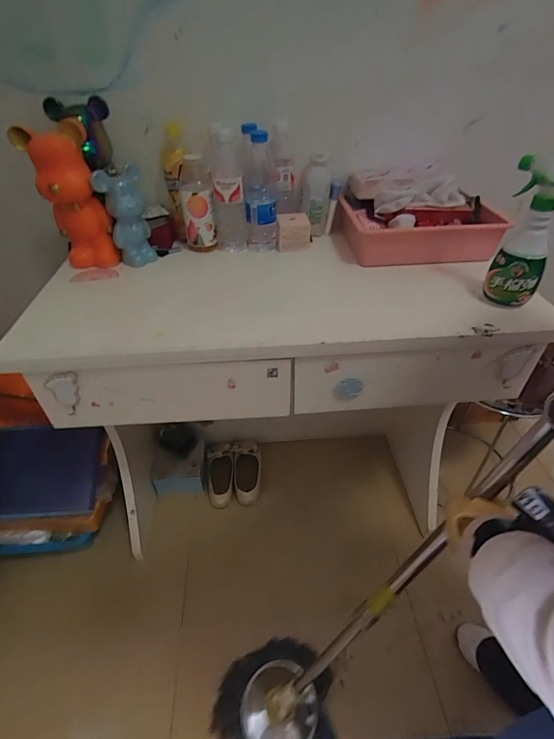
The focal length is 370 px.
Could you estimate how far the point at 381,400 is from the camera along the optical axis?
66.5 cm

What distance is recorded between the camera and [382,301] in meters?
0.707

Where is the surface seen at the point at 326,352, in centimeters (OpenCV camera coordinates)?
(7.7, -2.6, 57.8)

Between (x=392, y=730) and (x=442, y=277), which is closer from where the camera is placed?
(x=442, y=277)

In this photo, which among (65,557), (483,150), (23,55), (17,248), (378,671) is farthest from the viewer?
(17,248)

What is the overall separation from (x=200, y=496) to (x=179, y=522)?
3.88 inches

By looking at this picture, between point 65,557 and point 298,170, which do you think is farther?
point 65,557

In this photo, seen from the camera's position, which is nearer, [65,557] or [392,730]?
[392,730]

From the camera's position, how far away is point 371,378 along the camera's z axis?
62.8cm

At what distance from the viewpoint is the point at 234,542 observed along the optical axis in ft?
3.834

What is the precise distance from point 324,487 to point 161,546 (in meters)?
0.540

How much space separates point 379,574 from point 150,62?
136.4 centimetres

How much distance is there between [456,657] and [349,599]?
0.286 metres

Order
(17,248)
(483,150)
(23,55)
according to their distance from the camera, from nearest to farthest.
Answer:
(23,55), (483,150), (17,248)

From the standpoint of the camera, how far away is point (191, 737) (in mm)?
910

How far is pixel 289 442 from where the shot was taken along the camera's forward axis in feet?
4.498

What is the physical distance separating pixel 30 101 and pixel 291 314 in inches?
26.23

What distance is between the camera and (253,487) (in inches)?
46.11

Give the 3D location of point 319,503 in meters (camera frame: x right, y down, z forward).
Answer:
(0.140, 0.437, 1.214)

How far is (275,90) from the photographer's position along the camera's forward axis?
0.795 meters

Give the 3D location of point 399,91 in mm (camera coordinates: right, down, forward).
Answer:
(278, -634, 847)

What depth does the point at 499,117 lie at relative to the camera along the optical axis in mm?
792

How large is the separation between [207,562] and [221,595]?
99mm
